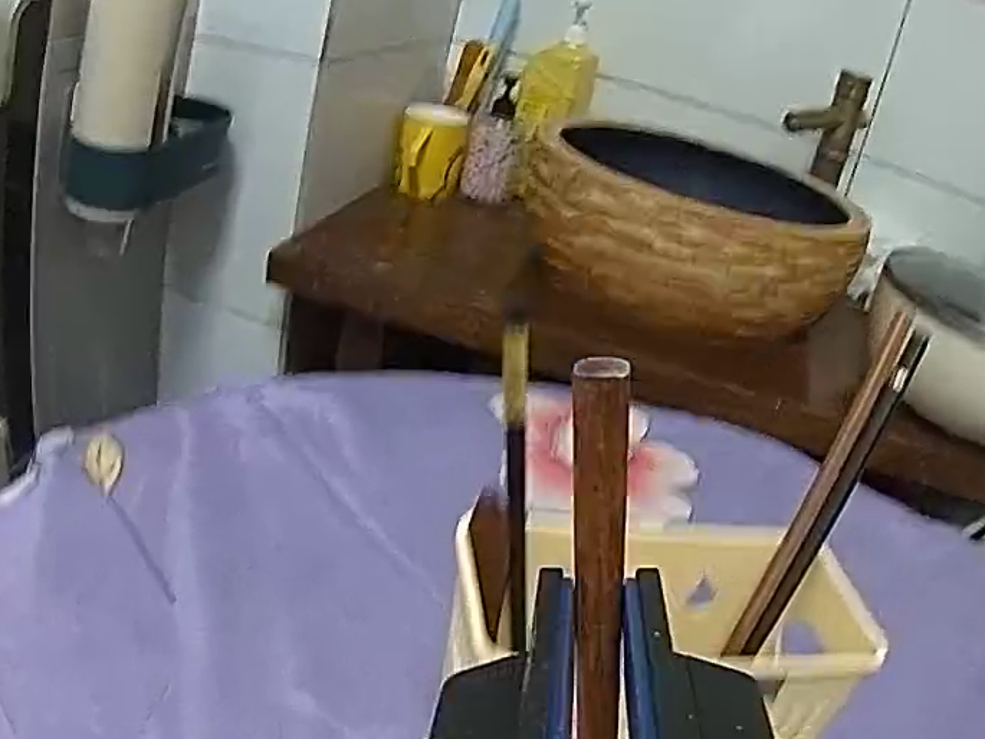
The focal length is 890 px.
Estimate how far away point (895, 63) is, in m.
1.109
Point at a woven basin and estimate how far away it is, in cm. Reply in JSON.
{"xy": [702, 239], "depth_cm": 80.5}
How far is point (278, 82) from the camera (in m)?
0.842
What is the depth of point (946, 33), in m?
1.078
